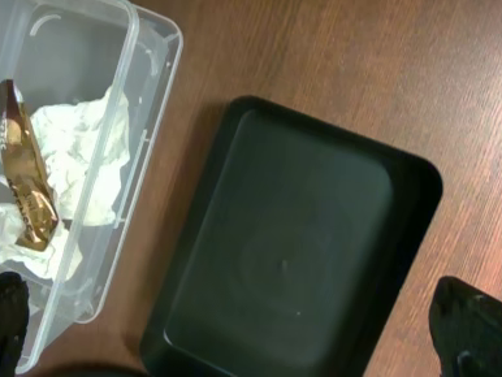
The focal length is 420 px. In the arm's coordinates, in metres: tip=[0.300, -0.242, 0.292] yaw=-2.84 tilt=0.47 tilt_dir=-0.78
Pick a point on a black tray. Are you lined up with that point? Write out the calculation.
Black tray: pixel (315, 200)
Going straight down, the gripper lands at: (304, 176)
Offset right in the image ≈ 0.010 m
Offset up in the image ≈ -0.023 m
Image right, in the arm's axes = (cos(yaw), sin(yaw)) = (cos(-2.84), sin(-2.84)) = (-0.955, -0.297)
Image up, in the arm's axes = (-sin(yaw), cos(yaw)) = (0.297, -0.955)
Move = offset right · image right + offset up · image up = 0.010 · (-0.955, -0.297) + (-0.023) · (0.297, -0.955) = (-0.016, 0.019) m
New position = tip + move = (0.300, -0.242) + (-0.016, 0.019) = (0.284, -0.223) m
Length of the move = √((-0.016)² + 0.019²) = 0.025 m
Lined up (within 0.02 m)? 0.025 ≥ 0.02, so no
